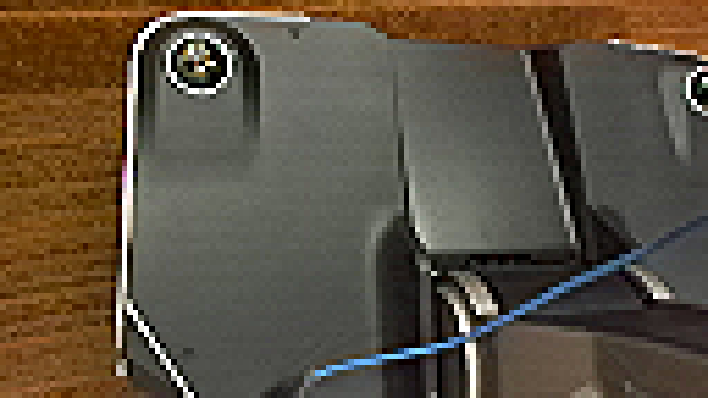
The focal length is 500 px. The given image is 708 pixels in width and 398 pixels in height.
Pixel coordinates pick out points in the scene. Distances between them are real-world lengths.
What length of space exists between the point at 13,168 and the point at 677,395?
72.1 centimetres

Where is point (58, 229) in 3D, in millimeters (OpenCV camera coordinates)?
(-366, 37, 650)

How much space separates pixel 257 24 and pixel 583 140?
33.8 cm

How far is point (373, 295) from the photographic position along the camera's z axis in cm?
41.1

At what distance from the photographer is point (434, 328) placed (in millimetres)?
363

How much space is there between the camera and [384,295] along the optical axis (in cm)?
41.1

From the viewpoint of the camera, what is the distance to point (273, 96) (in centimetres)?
43.4

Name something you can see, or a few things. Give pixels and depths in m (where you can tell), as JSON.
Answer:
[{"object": "wide dark grey plate", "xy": [268, 201], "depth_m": 0.418}, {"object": "thin blue cable", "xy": [533, 306]}, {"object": "round silvery fitting", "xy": [201, 63], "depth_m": 0.422}]

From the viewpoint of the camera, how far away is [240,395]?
15.06 inches

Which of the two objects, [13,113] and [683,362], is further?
[13,113]

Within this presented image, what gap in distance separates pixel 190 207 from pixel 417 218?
196 millimetres

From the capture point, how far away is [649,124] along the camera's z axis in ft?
1.716

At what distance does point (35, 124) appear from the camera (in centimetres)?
66.0

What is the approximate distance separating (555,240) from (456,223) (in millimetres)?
115

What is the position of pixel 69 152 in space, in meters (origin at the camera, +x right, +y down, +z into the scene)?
(-0.361, -0.061, 0.662)

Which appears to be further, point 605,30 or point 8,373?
point 605,30

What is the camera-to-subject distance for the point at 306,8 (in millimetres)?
751
